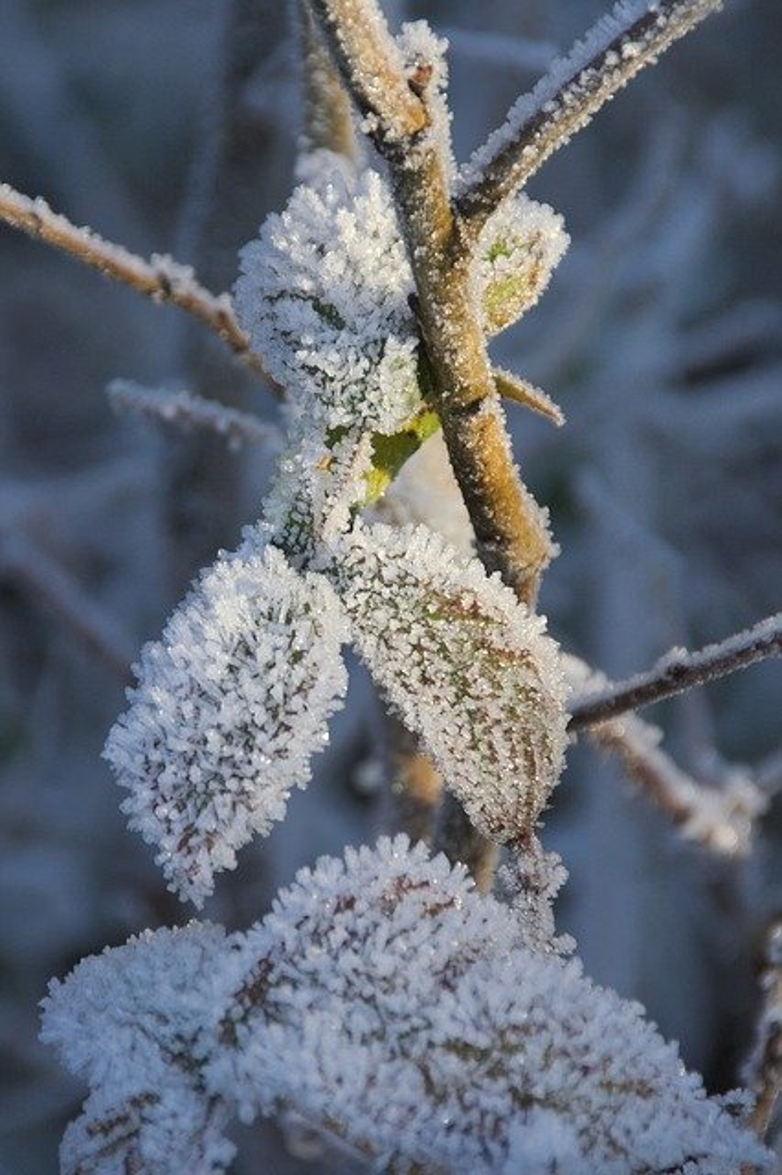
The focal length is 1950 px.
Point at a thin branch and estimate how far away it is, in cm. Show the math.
Location: (441, 287)
Endpoints: (364, 0), (529, 601)
Apparent size = √((529 − 364)² + (601 − 0)²) = 623 px
True size ≈ 7.0 cm
Distance = focal length × true size ÷ apparent size = 1950 × 7.0 ÷ 623 = 21.9 cm
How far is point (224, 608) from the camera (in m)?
0.22
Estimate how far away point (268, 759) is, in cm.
22.0
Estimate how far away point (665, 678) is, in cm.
24.9
